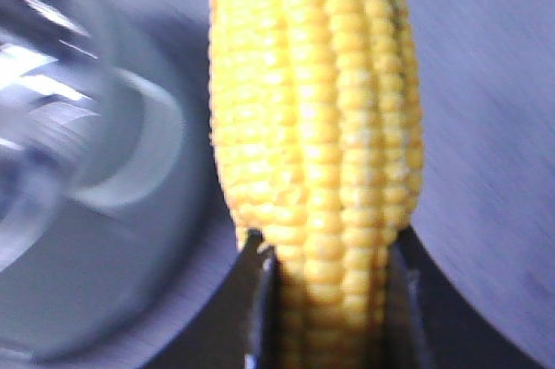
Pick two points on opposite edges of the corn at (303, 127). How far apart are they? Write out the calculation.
Real size ≈ 4.1 cm
Endpoints: (212, 131), (420, 122)
Size in pixels = sqrt((420 - 212)^2 + (131 - 122)^2) = 208 px
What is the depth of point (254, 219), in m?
0.098
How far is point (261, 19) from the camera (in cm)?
9.8
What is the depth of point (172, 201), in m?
0.332
